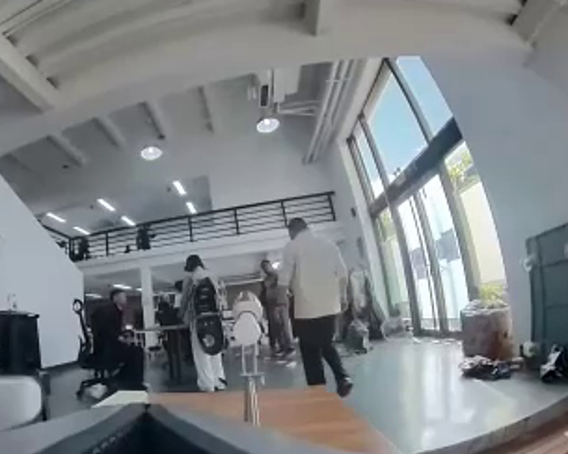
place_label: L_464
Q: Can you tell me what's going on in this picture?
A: Several people are standing, sitting and walking in a bright, high-ceilinged workspace with an upper level and tall windows.
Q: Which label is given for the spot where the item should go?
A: L_464
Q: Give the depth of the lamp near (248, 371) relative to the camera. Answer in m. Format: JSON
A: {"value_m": 0.65}
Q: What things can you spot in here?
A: People, office chair, backpack, ceiling lights, railing, tall windows, planter, wooden surface
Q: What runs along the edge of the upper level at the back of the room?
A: A black railing
